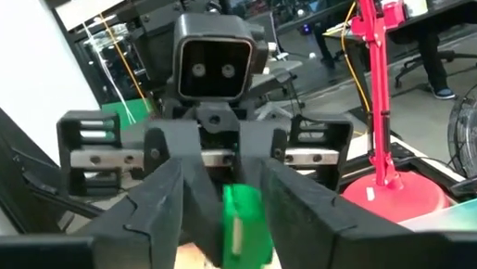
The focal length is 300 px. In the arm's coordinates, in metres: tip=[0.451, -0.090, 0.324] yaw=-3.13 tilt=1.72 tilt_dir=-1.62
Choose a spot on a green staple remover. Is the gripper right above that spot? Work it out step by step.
Green staple remover: pixel (247, 236)
Where the gripper would land: (236, 195)
Gap right in the picture: about -0.001 m
Gap up in the picture: about -0.007 m
Picture right, in the arm's axes = (cos(yaw), sin(yaw)) = (cos(-3.13), sin(-3.13)) = (-1.000, -0.012)
Picture up, in the arm's axes = (-sin(yaw), cos(yaw)) = (0.012, -1.000)
Move = gap right * picture right + gap up * picture up = -0.001 * (-1.000, -0.012) + (-0.007) * (0.012, -1.000) = (0.001, 0.007) m
Goal = tip + move = (0.451, -0.090) + (0.001, 0.007) = (0.452, -0.083) m
Distance to move = sqrt(0.001^2 + 0.007^2) = 0.007 m
Lined up (within 0.02 m)? 0.007 < 0.02, so yes
